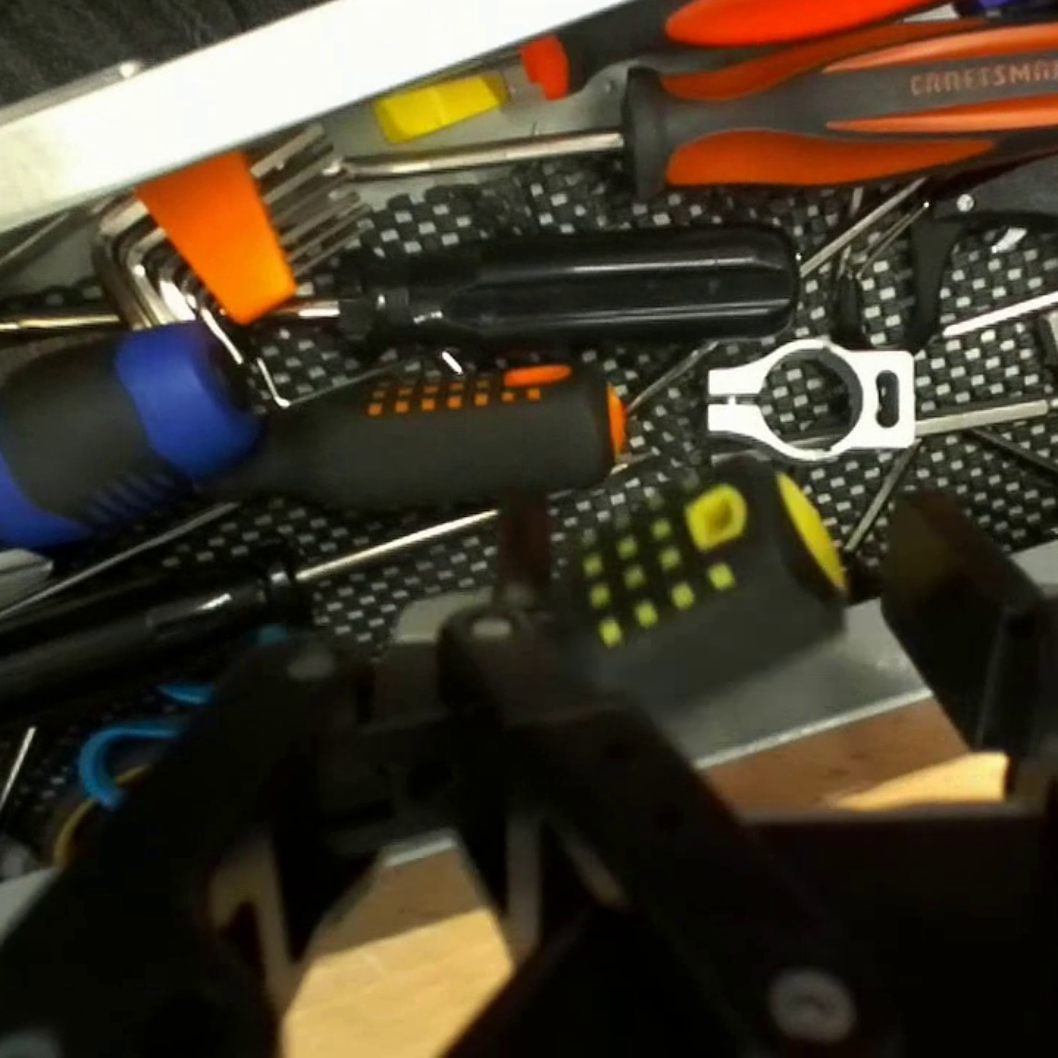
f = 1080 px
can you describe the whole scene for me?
an open drawer with a black and white woven-look liner holds a jumble of tools, including screwdrivers with orange, blue, black and yellow accents and a set of hex keys in an orange holder. a white ring-shaped bracket sits among them on the right. dark gripper parts cover much of the bottom, with a wood-coloured surface visible below the drawer.

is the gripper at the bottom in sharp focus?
no, the dark gripper parts up close look blurry and underexposed.

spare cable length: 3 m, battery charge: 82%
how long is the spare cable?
3 m

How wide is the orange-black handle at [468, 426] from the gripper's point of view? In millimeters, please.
33

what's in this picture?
a drawer full of hand tools, mostly screwdrivers, seen from above with a dark gripper in the foreground.

